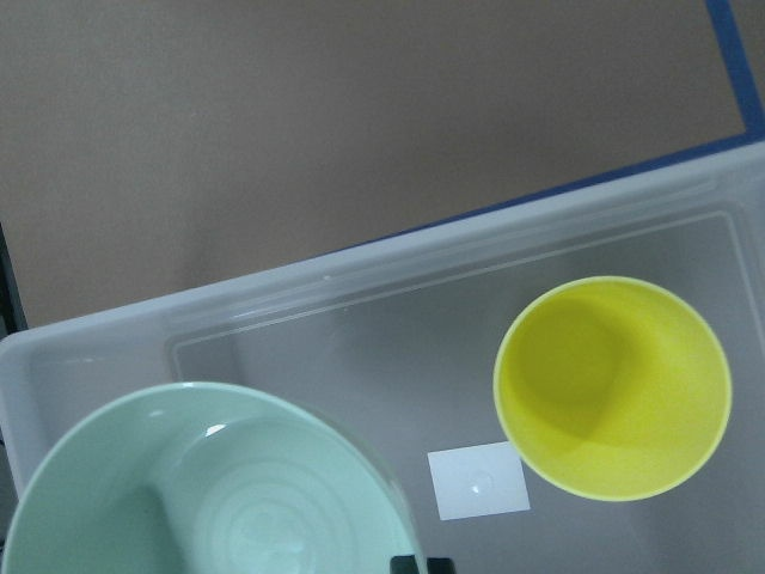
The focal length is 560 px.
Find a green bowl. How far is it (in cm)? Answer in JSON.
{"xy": [202, 480], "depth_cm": 21.3}
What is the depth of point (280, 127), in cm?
28.7
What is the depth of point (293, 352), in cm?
28.6
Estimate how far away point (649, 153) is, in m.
0.26
